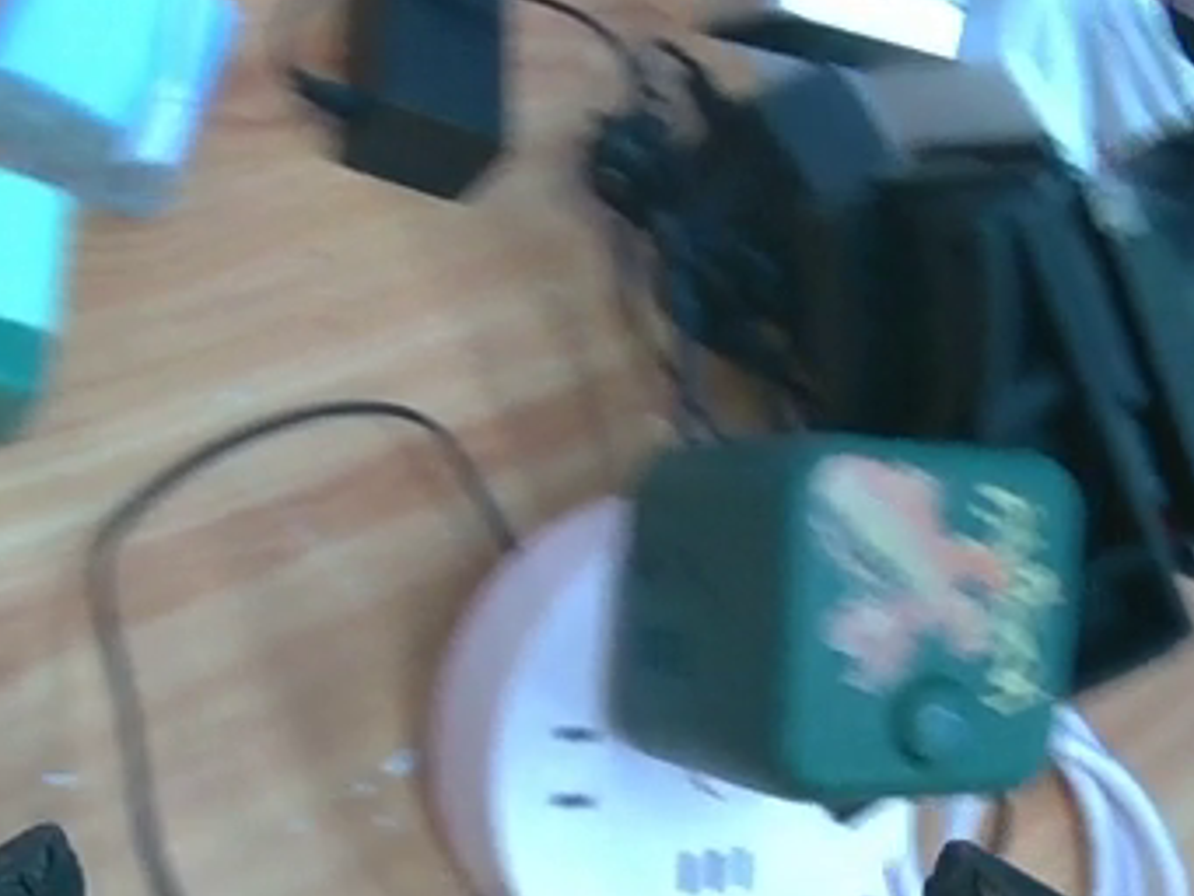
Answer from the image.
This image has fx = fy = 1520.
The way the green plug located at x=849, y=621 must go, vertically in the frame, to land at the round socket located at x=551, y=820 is down.
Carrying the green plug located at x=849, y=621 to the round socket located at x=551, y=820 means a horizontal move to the left in the frame.
